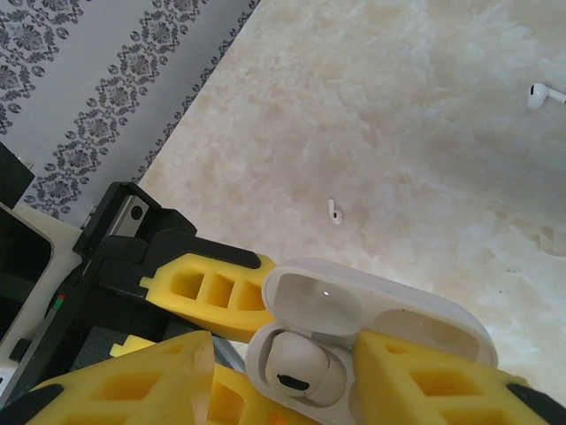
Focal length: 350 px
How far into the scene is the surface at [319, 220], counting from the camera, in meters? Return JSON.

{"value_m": 0.396}

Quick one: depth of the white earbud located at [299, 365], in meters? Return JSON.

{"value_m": 0.089}

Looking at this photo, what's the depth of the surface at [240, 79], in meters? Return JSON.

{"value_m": 0.528}

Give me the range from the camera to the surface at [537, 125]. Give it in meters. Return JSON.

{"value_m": 0.316}

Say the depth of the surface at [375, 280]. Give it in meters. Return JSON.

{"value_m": 0.092}

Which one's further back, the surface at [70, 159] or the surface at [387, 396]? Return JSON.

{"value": "surface at [70, 159]"}

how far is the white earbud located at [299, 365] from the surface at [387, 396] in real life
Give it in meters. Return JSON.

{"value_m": 0.027}

